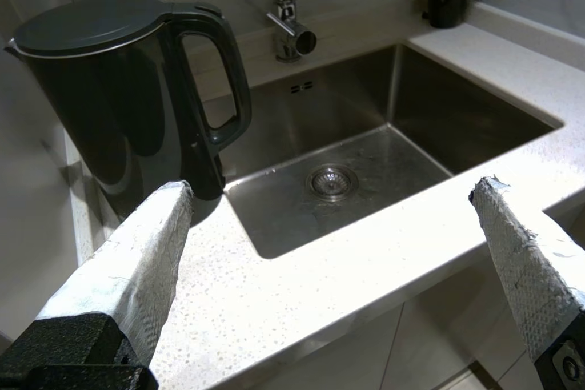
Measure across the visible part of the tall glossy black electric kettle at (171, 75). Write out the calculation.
Actual size ≈ 19.0 cm
Edges: (73, 143), (233, 33)
Apparent size = √((233 − 73)² + (143 − 33)²) = 194 px
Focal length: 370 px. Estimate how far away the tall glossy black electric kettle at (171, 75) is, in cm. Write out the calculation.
Distance from the camera = focal length × actual size ÷ apparent size = 370 × 19.0 ÷ 194 = 36.2 cm
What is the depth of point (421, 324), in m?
0.55
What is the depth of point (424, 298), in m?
0.48
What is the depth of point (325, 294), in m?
0.38
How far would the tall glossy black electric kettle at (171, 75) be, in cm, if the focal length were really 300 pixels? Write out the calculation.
Distance from the camera = focal length × actual size ÷ apparent size = 300 × 19.0 ÷ 194 = 29.4 cm
